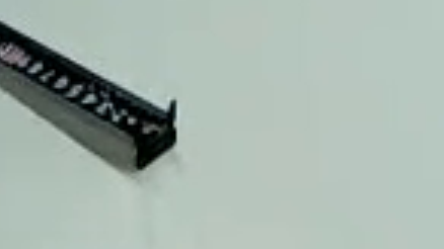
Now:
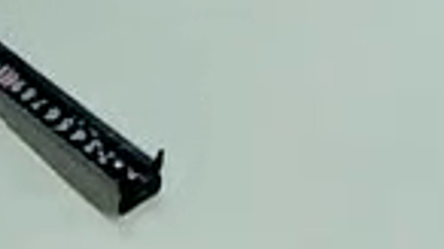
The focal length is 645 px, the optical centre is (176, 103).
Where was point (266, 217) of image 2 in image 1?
[284, 162]
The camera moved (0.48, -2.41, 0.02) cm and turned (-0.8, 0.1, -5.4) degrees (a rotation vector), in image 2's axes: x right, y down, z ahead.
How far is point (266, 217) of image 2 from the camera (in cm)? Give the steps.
Match in image 1: (284, 162)
Lens distortion: small
Corrected for the turn = (284, 162) rotated by (0.8, -0.1, 5.4) degrees = (277, 163)
Parallax in y = 163 - 217 = -54 px
Pixels from centre = 163 - 103 = 60 px
Depth = (focal length · move down - pixels from centre · move ahead) / parallax = (645 · (-2.41) - 60 · 0.02) / (-54) = (-1554.45 - 1.2) / (-54) = -1555.65 / (-54) = 28.8 cm
